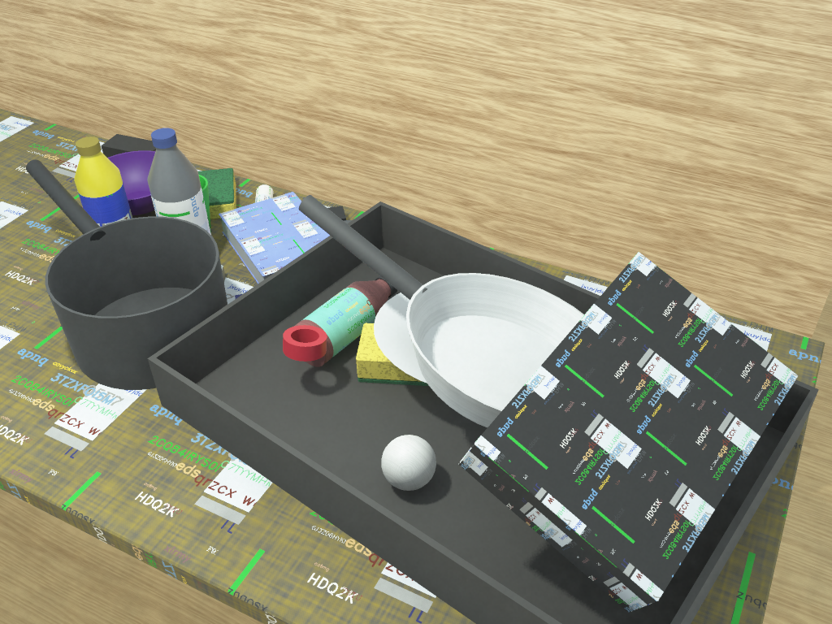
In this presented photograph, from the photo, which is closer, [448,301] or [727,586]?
[727,586]

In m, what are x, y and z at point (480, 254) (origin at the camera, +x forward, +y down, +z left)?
(1.089, -0.074, -0.083)

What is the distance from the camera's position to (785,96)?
1244 millimetres

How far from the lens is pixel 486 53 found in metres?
1.432

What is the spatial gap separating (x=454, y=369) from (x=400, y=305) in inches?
6.43

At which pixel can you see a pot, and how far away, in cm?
(128, 285), 112.4 cm

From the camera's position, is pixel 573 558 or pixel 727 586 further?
pixel 727 586

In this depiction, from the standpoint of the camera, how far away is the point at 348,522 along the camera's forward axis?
0.824m

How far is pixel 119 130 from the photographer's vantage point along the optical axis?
2002 millimetres

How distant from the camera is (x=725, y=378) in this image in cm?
78.7

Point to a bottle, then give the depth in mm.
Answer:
(348, 314), 1017 mm

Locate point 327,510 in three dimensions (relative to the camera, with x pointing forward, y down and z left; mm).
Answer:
(841, 198, 88)

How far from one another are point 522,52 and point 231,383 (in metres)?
0.762

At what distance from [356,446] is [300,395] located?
105mm

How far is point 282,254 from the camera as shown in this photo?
1.149 m

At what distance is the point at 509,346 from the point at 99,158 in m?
0.610

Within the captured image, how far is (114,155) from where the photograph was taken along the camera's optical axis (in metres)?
1.325

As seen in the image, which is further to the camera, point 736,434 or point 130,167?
point 130,167

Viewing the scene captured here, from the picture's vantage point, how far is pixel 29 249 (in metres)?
1.223
